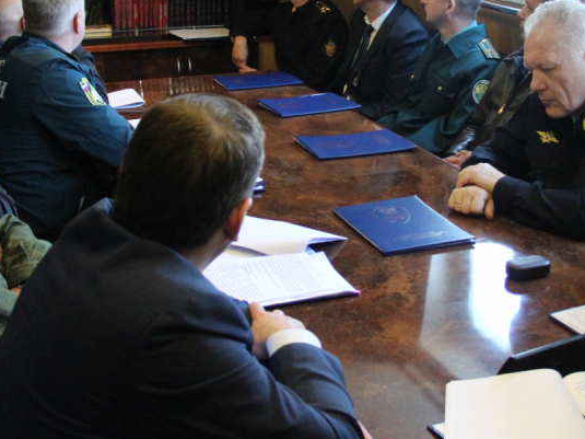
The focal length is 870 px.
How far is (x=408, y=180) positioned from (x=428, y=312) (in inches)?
34.6

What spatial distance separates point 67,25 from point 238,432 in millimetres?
2034

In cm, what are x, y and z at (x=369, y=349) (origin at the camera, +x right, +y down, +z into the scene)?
(15, 25, 168)

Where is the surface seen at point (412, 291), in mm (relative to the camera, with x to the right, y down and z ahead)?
(262, 156, 1901)

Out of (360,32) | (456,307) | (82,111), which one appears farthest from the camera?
(360,32)

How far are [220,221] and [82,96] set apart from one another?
158cm

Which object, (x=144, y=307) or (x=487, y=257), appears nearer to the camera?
(x=144, y=307)

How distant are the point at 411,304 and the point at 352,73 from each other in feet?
9.16

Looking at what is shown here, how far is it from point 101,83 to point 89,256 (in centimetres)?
207

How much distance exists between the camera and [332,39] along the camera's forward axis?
4938 mm

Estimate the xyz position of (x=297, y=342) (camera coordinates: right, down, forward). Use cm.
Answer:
(1, 21, 153)

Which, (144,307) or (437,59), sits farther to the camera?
(437,59)

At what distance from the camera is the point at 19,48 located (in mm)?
2811

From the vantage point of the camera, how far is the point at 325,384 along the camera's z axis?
142 centimetres

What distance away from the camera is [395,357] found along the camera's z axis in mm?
1646

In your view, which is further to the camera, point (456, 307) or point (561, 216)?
point (561, 216)

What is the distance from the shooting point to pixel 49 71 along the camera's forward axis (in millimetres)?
2732

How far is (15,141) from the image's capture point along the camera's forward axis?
2.79 m

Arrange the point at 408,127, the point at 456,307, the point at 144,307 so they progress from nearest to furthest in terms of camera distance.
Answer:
the point at 144,307
the point at 456,307
the point at 408,127

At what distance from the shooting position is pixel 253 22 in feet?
17.7

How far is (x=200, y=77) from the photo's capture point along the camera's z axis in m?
4.12

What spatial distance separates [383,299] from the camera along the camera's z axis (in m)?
1.87

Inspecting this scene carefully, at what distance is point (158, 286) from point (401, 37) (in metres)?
3.25
